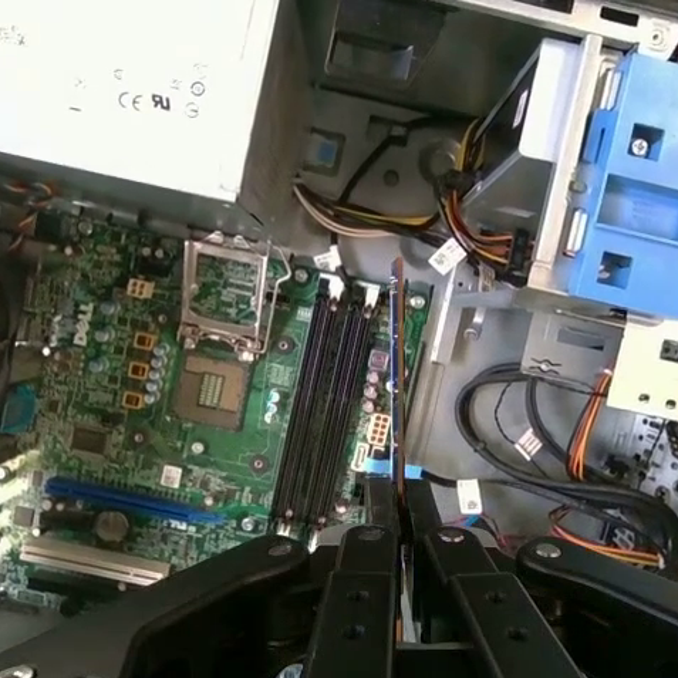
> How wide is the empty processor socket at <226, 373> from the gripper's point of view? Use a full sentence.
From the image, the width of the empty processor socket at <226, 373> is estimated at 4.0 cm.
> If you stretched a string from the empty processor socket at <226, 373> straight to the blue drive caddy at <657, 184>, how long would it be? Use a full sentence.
The real-world distance between the empty processor socket at <226, 373> and the blue drive caddy at <657, 184> is approximately 24.6 cm.
